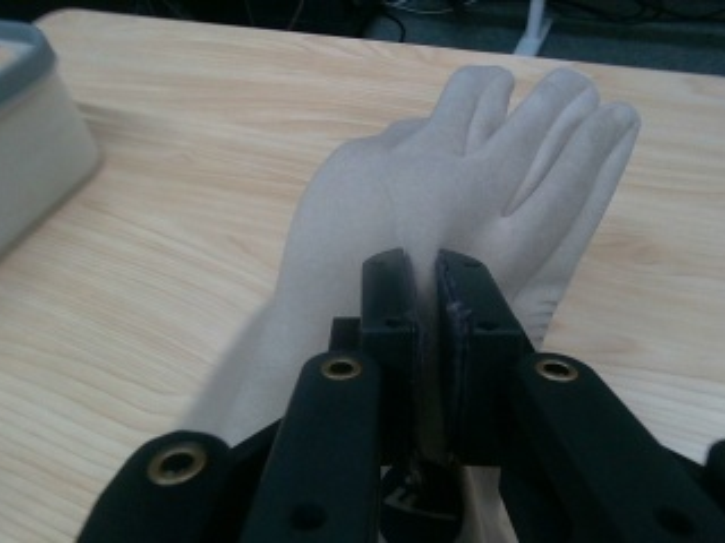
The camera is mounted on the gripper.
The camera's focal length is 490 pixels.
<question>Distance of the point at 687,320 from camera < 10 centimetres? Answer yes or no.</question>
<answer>no</answer>
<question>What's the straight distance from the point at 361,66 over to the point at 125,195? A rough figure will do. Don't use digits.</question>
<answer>twenty-one centimetres</answer>
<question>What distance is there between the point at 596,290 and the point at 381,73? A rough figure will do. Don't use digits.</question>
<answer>twenty-five centimetres</answer>
